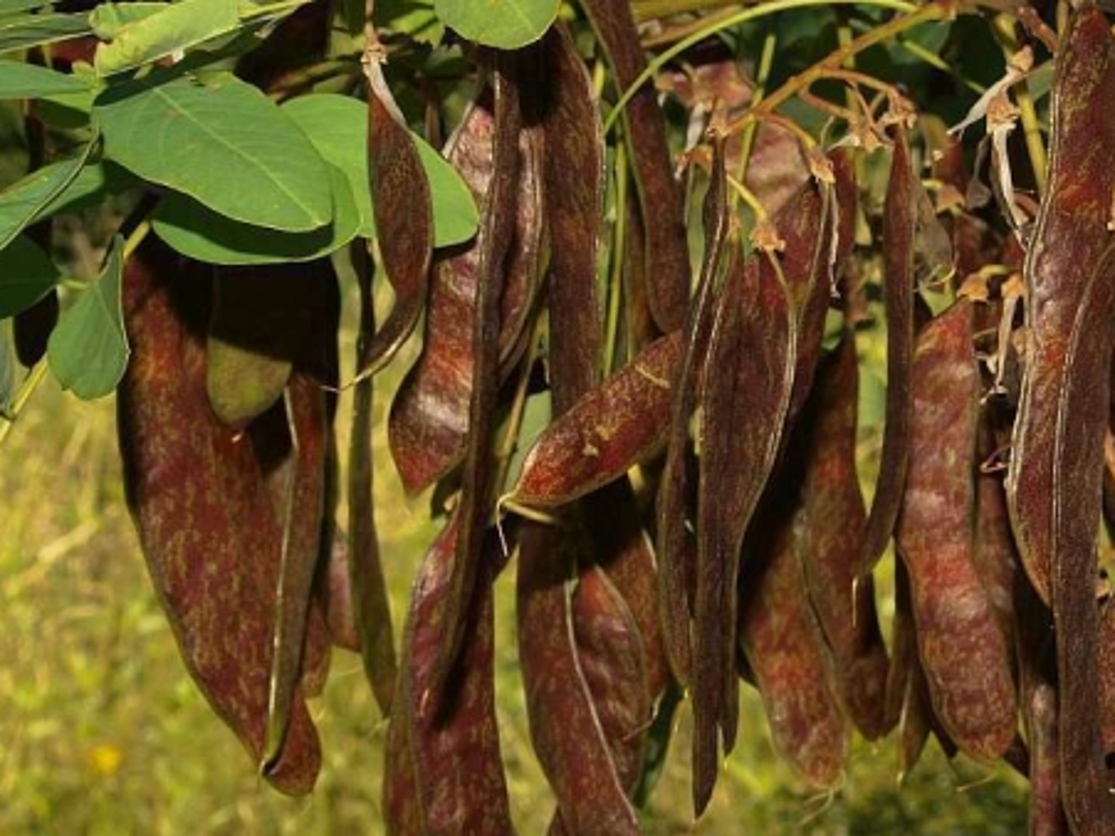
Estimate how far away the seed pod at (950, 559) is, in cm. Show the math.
Opposite edges: (930, 324), (978, 761)
Actual span ≈ 6.3 cm
Apparent span = √((978 - 930)² + (761 - 324)²) = 440 px
Focal length ≈ 3790 px
Depth = focal length · actual span / apparent span = 3790 · 6.3 / 440 = 54.3 cm
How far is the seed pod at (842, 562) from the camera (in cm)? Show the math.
Opposite edges: (826, 355), (869, 739)
Actual span ≈ 5.8 cm
Apparent span = √((869 - 826)² + (739 - 355)²) = 386 px
Depth = focal length · actual span / apparent span = 3790 · 5.8 / 386 = 56.9 cm
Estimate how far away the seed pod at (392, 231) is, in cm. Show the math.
Opposite edges: (376, 52), (376, 369)
Actual span ≈ 4.3 cm
Apparent span = 369 - 52 = 317 px
Depth = focal length · actual span / apparent span = 3790 · 4.3 / 317 = 51.4 cm
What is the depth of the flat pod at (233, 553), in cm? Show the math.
Opposite edges: (205, 272), (254, 762)
Actual span ≈ 7.1 cm
Apparent span = √((254 - 205)² + (762 - 272)²) = 492 px
Depth = focal length · actual span / apparent span = 3790 · 7.1 / 492 = 54.7 cm
